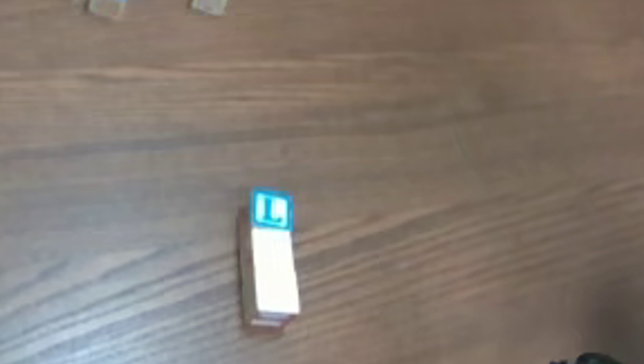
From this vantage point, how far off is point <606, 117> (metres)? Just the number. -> 0.796
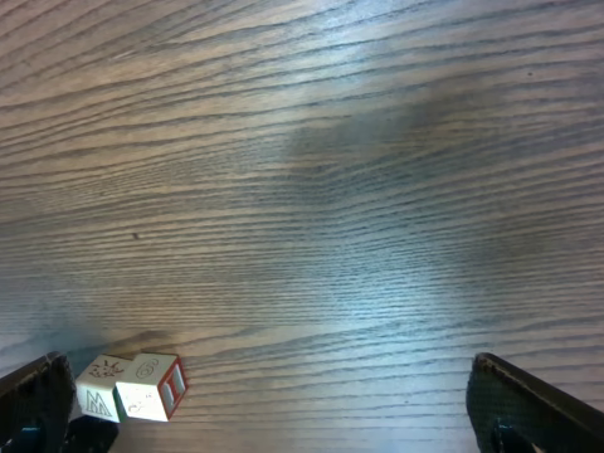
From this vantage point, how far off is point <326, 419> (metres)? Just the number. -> 0.263
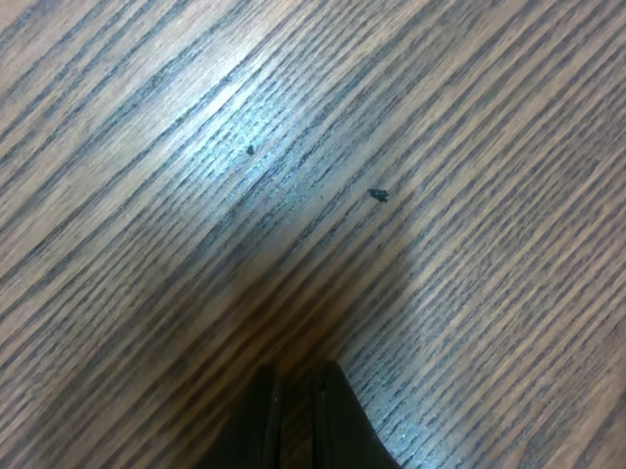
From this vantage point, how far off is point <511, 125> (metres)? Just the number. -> 0.104
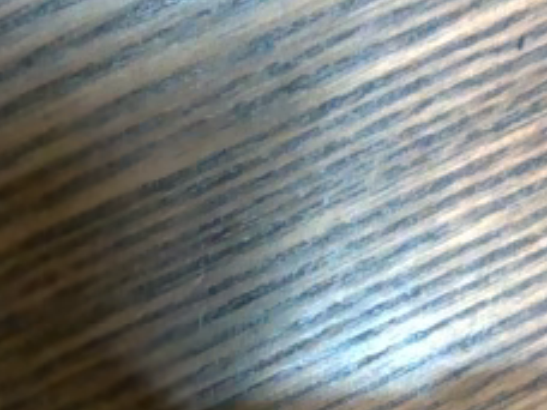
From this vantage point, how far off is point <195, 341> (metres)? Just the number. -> 0.088
